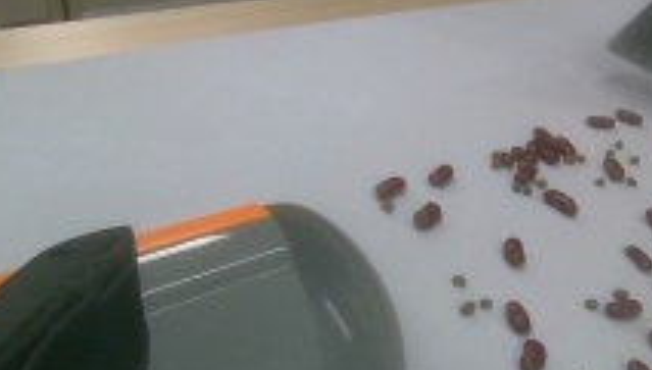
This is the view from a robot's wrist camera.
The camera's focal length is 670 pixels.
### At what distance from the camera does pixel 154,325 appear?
About 0.22 meters.

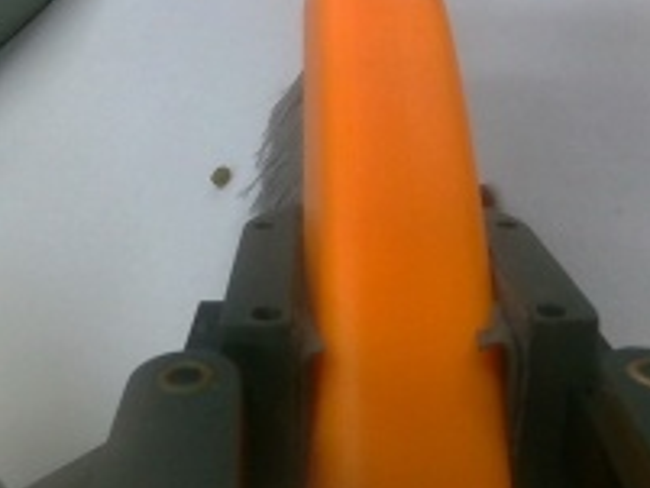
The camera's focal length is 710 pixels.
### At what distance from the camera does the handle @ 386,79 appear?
About 0.08 meters.

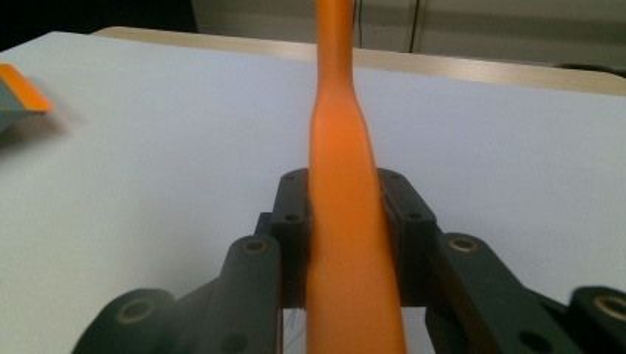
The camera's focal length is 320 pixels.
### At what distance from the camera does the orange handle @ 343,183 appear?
About 0.10 meters.

